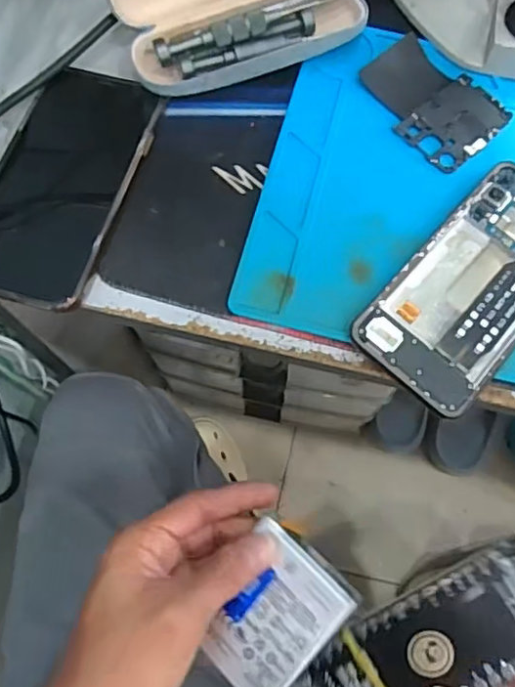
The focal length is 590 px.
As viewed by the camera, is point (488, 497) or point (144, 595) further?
point (488, 497)

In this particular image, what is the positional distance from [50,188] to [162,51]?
0.149m

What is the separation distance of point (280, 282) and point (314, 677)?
0.691 feet

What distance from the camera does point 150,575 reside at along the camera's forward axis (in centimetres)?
30.5

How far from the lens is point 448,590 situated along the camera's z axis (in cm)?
30.6

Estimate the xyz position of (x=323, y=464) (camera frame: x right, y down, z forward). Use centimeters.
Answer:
(11.3, 20.3, 100.6)

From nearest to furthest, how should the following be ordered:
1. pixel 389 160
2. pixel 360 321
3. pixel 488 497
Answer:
pixel 360 321, pixel 389 160, pixel 488 497

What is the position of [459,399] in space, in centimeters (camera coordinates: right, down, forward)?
(10.8, 3.0, 31.2)

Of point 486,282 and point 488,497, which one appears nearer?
point 486,282

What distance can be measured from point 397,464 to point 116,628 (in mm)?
778

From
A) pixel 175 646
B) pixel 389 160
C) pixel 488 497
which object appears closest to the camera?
pixel 175 646

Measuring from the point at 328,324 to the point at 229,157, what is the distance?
0.416ft

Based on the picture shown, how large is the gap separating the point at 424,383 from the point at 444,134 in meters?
0.169

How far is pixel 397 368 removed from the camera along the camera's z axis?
0.317 m

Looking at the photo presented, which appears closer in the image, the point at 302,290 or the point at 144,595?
the point at 144,595

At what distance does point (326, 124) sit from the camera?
14.70 inches

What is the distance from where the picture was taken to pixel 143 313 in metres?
0.342

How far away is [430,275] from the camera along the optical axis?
340 millimetres

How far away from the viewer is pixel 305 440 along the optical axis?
101.2 centimetres

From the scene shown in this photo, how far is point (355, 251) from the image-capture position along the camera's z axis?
350mm

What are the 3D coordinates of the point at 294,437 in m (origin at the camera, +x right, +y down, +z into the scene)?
(0.064, 0.158, 1.014)

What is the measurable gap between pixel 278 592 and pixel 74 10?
0.407 meters

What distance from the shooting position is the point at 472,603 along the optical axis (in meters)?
0.304
